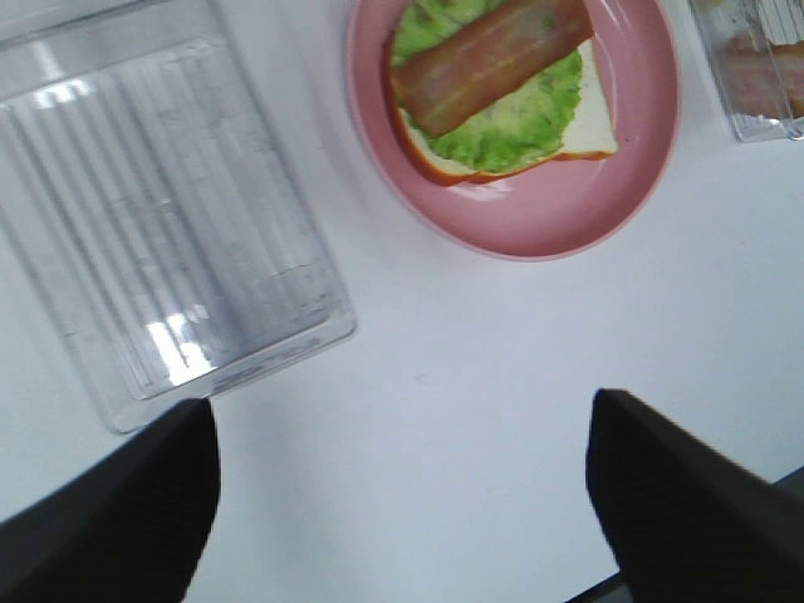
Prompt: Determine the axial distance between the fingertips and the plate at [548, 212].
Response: 280 mm

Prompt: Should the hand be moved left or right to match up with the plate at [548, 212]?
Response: Right

